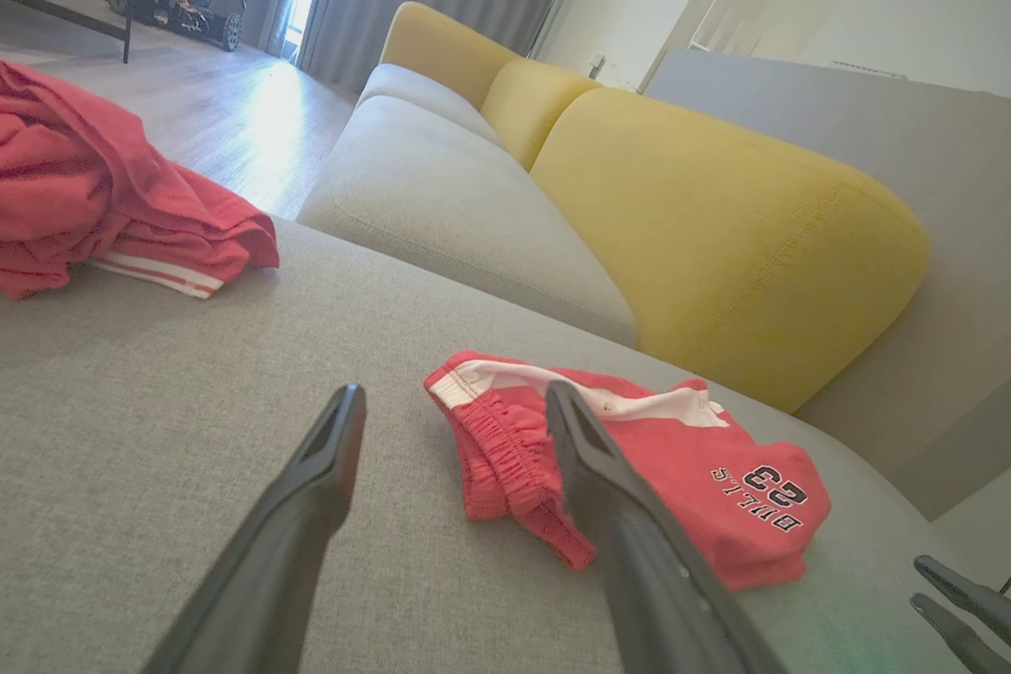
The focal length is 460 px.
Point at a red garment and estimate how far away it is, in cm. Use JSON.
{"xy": [17, 183], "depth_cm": 18.4}
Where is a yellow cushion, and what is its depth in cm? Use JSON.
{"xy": [762, 249], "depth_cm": 64.6}
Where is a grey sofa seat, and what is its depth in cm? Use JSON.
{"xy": [425, 195], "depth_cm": 70.0}
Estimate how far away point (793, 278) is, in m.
0.640
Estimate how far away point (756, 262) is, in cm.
65.3
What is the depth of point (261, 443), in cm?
21.2
